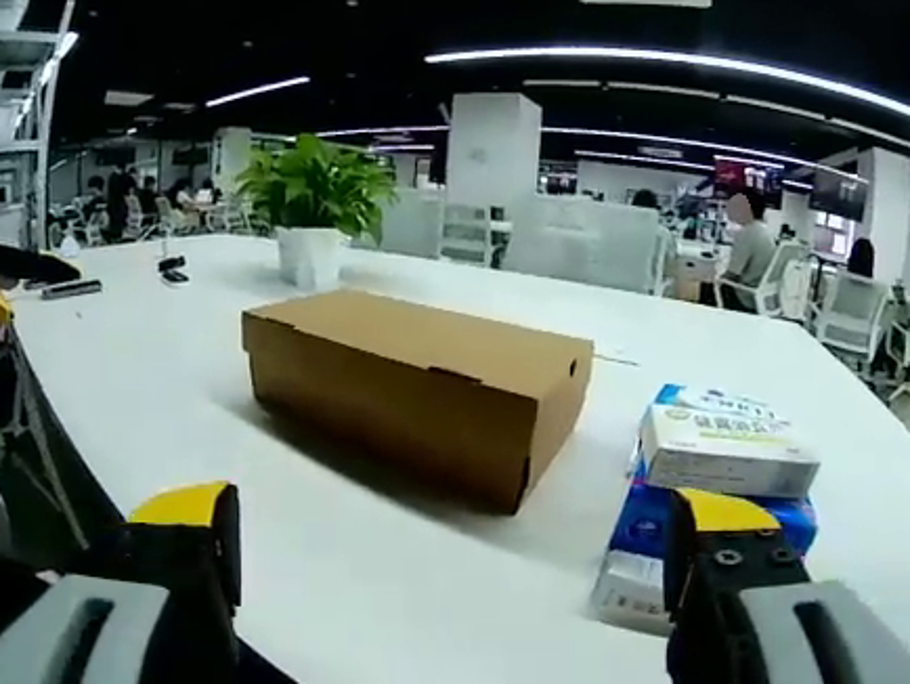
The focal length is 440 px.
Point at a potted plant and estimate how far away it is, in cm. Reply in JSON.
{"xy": [315, 191], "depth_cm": 88.8}
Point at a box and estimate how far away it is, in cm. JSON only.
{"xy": [470, 401], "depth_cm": 27.7}
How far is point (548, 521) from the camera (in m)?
0.28
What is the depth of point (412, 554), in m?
0.24
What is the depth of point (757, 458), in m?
0.19
